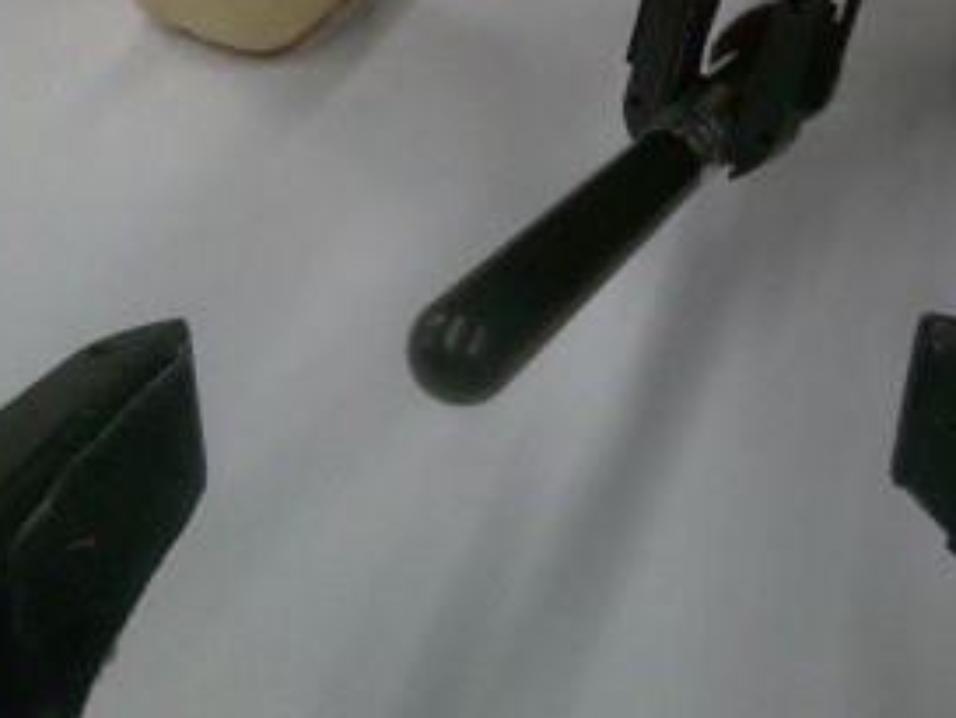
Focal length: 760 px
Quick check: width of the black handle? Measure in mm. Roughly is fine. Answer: 15
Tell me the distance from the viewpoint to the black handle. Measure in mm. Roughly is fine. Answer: 111
